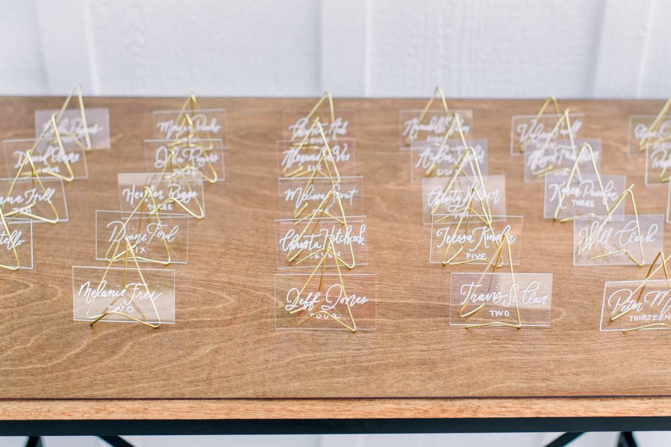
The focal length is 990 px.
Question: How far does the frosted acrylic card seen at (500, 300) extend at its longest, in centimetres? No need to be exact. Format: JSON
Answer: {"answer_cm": 9}

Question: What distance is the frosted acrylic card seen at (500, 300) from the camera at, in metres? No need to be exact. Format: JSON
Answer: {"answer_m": 0.88}

